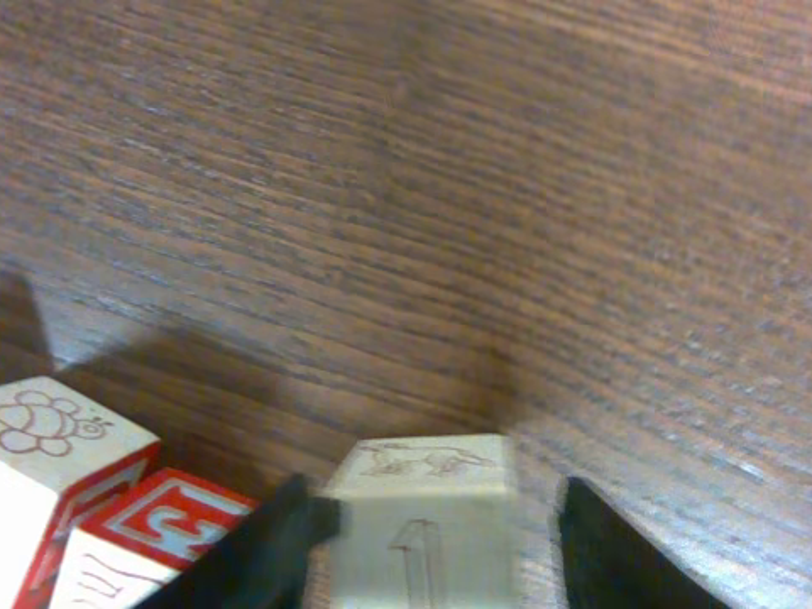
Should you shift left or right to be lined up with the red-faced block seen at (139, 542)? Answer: I'd say left.
